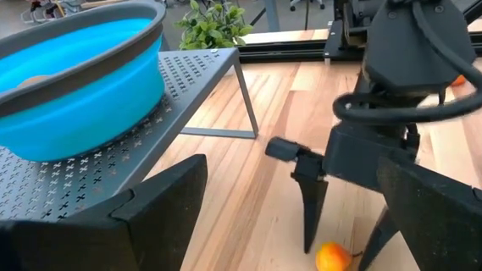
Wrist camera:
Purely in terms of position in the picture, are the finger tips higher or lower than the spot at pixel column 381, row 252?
Higher.
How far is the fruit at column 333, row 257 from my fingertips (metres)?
0.188 metres.
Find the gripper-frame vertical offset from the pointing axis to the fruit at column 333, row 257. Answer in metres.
0.151 metres down.
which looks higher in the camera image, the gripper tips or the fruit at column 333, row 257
The gripper tips.
